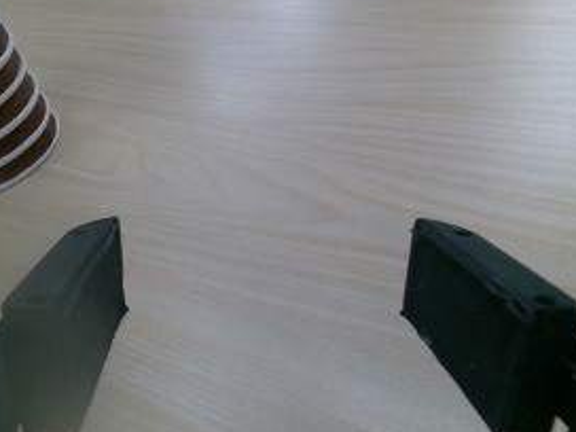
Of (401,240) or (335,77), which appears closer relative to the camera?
(401,240)

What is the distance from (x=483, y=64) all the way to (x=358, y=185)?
11.4cm

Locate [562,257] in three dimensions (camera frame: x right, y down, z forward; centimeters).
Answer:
(10.2, 1.6, 18.8)

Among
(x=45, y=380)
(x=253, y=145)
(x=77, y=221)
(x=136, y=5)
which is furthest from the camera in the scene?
(x=136, y=5)

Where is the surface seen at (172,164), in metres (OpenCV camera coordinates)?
(-0.062, -0.028, 0.242)

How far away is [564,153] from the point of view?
222 mm

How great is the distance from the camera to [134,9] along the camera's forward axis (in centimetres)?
37.3

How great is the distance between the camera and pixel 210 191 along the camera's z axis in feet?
0.743

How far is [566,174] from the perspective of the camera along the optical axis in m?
0.214

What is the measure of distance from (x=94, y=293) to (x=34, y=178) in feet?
0.655

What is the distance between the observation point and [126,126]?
0.269m

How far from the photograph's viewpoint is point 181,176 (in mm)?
235

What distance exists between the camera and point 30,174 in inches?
9.75

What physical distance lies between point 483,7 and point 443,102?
103 millimetres

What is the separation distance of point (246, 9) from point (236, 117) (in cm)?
13.1

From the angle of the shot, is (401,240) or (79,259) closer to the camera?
(79,259)

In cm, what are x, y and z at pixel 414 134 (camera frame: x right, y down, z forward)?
(6.1, -4.1, 24.0)

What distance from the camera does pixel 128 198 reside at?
0.750 ft

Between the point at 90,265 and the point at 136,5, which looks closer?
the point at 90,265

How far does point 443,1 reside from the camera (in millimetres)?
323

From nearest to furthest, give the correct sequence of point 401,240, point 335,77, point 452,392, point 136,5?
point 452,392
point 401,240
point 335,77
point 136,5

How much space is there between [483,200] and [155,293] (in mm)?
145

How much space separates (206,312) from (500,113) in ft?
0.573
